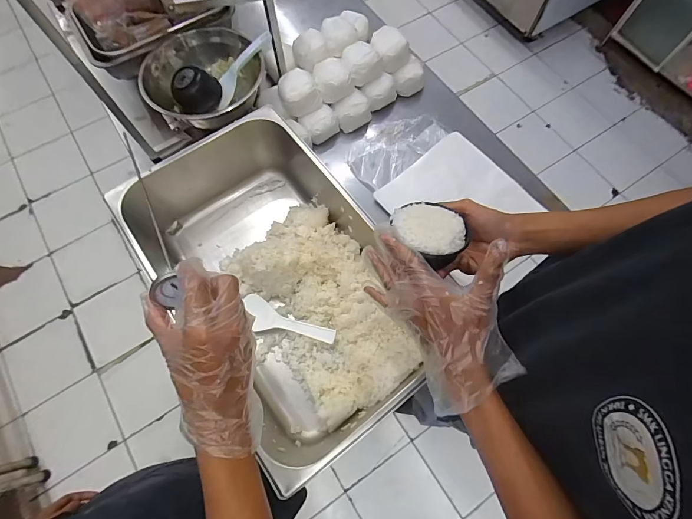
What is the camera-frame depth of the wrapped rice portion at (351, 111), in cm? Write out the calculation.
Opposite edges: (337, 120), (368, 101)
Actual size parallel to the image plane ≈ 7.8 cm
Size in the image = sqrt((368 - 337)^2 + (120 - 101)^2) = 36 px
Focal length ≈ 350 px
Depth = focal length * actual size / size in the image = 350 * 7.8 / 36 = 75.8 cm
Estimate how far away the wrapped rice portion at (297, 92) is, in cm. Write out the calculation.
Opposite edges: (288, 71), (307, 114)
Actual size parallel to the image plane ≈ 9.9 cm
Size in the image = sqrt((307 - 288)^2 + (114 - 71)^2) = 47 px
Depth = focal length * actual size / size in the image = 350 * 9.9 / 47 = 73.7 cm
